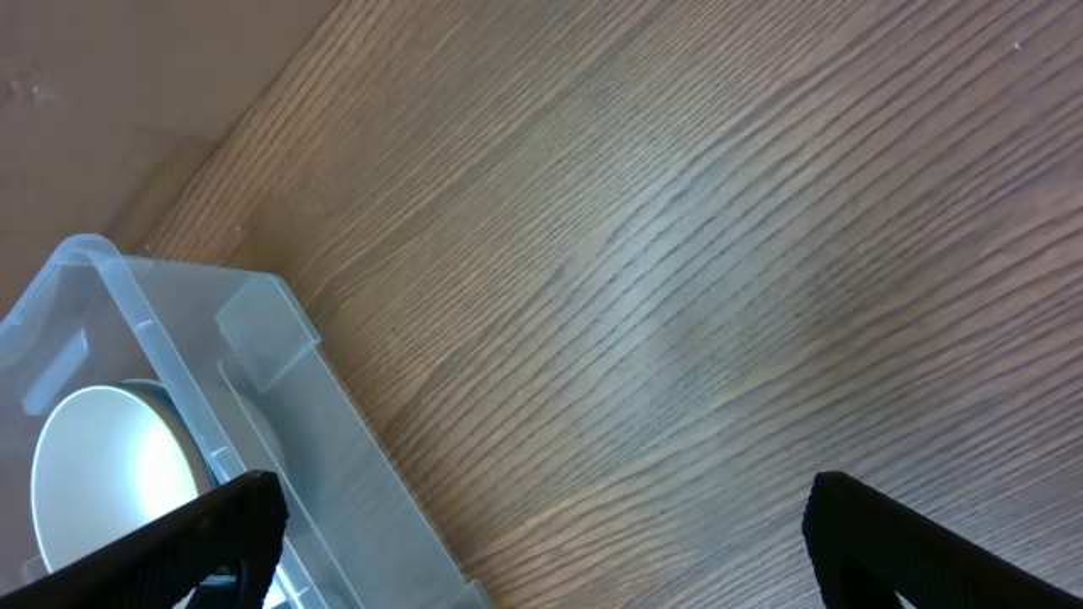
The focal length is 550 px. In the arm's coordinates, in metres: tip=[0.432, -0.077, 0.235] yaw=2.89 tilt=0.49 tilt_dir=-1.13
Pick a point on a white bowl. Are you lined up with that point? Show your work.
White bowl: at (119, 472)
Spot straight below the gripper: (671, 342)
Offset right in the image ≈ -0.374 m
Offset up in the image ≈ -0.105 m
Image right, in the arm's axes = (cos(yaw), sin(yaw)) = (cos(2.89), sin(2.89)) = (-0.969, 0.249)
Image up, in the arm's axes = (-sin(yaw), cos(yaw)) = (-0.249, -0.969)
Move = offset right × image right + offset up × image up = -0.374 × (-0.969, 0.249) + (-0.105) × (-0.249, -0.969) = (0.389, 0.009) m
Goal = tip + move = (0.432, -0.077) + (0.389, 0.009) = (0.821, -0.068) m
Length of the move = √(0.389² + 0.009²) = 0.389 m
Lined up (within 0.02 m)? 0.389 ≥ 0.02, so no
